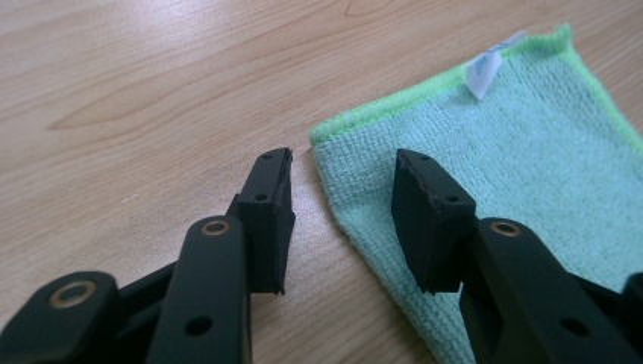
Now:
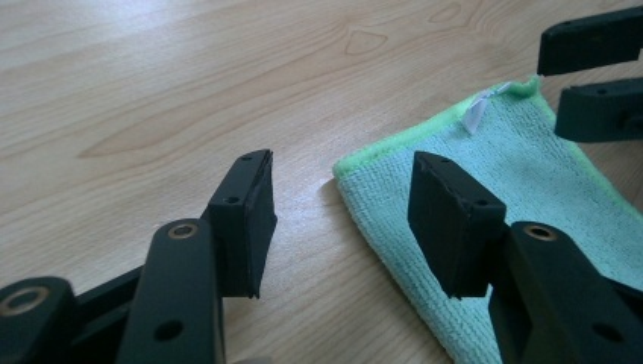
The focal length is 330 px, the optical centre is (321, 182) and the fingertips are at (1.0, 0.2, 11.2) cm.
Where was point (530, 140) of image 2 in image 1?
[555, 105]
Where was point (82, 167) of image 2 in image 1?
[51, 140]
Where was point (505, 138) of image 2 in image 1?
[523, 104]
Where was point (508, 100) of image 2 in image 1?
[530, 58]
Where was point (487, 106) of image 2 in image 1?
[502, 66]
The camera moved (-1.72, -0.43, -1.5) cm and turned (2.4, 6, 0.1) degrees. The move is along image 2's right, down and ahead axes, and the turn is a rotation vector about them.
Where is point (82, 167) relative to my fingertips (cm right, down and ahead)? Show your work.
Match in image 1: (51, 140)
Lens distortion: small
Without the rotation = (51, 140) rotated by (-2.4, -6, -0.1) degrees = (-11, 151)
Disparity in x = -11 - 82 = -93 px
Pixels from centre = -11 - 321 = -332 px
Depth = (focal length * move right - pixels from centre * move ahead) / disparity = (330 * (-1.72) - (-332) * (-1.5)) / (-93) = (-567.6 - 498) / (-93) = -1065.6 / (-93) = 11.5 cm
Right of the camera = (x - centre x) * depth / focal length = (82 - 321) * 11.5 / 330 = -8.3 cm
Down from the camera = (y - centre y) * depth / focal length = (167 - 182) * 11.5 / 330 = -0.5 cm
Offset = (right, down, depth) - fingertips = (-8.3, -0.5, 11.5) - (1.0, 0.2, 11.2) = (-9.3, -0.7, 0.3) cm
Between the fingers? no
